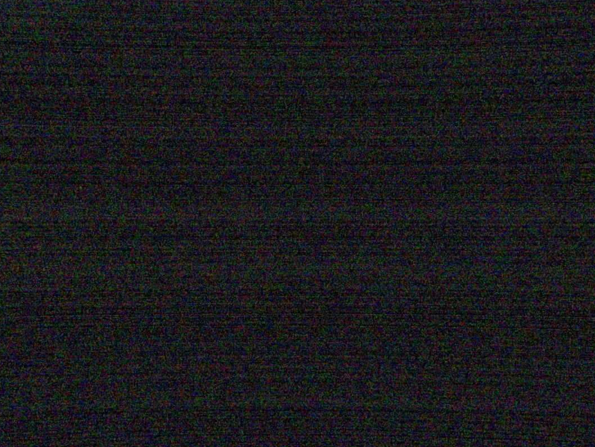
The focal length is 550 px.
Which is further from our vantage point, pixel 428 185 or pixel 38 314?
pixel 428 185

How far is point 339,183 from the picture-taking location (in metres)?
20.1

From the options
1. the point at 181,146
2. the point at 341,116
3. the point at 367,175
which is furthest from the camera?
the point at 181,146

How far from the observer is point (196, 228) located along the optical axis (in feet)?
69.3

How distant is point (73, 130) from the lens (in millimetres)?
26709

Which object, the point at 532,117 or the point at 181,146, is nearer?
the point at 532,117

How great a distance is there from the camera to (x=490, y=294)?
11.2 meters

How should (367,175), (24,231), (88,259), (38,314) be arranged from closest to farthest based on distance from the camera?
(38,314)
(88,259)
(367,175)
(24,231)

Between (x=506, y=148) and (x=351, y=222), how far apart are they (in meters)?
5.37

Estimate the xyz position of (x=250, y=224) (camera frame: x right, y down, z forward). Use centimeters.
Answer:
(-168, 3, 1962)

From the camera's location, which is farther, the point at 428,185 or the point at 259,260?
the point at 428,185

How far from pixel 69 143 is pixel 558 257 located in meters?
22.3

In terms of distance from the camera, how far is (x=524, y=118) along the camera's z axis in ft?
52.7

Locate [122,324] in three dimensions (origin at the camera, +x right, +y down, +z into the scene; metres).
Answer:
(-2.66, 1.46, 8.29)

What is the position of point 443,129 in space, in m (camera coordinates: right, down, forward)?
(4.66, -2.90, 17.76)

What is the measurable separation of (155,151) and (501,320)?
59.8 ft

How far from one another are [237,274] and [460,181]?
875 centimetres

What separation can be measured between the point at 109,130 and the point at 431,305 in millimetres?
21256

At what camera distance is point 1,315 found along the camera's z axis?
8.95 metres

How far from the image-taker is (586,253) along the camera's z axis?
13842mm

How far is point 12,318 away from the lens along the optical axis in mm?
8706

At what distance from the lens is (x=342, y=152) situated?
785 inches

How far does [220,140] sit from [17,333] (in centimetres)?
1629
